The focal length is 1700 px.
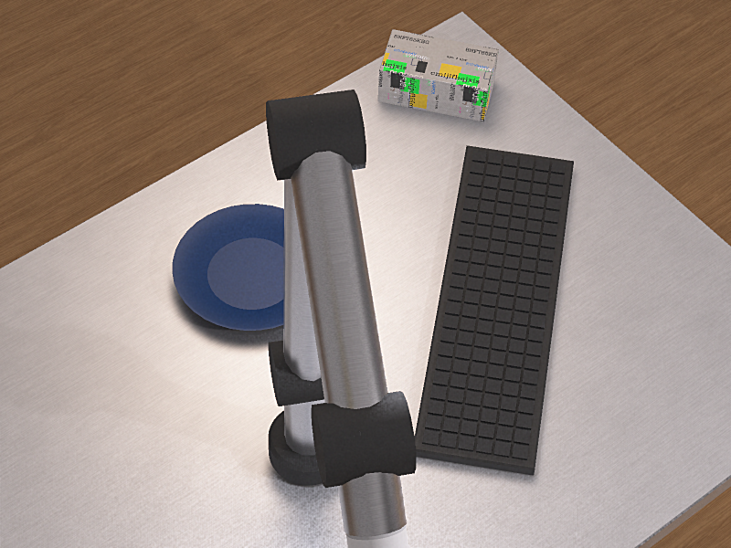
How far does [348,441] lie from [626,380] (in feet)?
2.177

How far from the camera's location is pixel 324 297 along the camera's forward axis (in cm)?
130.7

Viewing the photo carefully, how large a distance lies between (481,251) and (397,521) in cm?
69.3

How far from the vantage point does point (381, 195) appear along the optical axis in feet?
6.609

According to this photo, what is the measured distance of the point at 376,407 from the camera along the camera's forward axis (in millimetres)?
1287

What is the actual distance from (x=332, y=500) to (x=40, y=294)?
419 millimetres

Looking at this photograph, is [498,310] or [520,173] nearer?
[498,310]

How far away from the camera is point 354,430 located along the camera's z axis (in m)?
1.276

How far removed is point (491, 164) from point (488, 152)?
2.3 centimetres

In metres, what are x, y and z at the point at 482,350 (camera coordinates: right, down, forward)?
(0.127, 0.083, 1.865)

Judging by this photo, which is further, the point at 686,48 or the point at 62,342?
the point at 686,48

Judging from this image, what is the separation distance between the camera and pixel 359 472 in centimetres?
128.4

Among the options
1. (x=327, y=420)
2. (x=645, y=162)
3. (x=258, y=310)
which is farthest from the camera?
(x=645, y=162)

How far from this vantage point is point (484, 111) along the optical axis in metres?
2.074

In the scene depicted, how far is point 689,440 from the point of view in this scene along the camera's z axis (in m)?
1.822

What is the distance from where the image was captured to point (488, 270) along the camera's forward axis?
1.930 metres

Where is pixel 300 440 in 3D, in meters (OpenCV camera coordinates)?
(-0.067, 0.170, 1.737)

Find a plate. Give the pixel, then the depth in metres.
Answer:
(234, 267), 1.940 metres

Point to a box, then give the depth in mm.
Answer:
(437, 75), 2056 mm
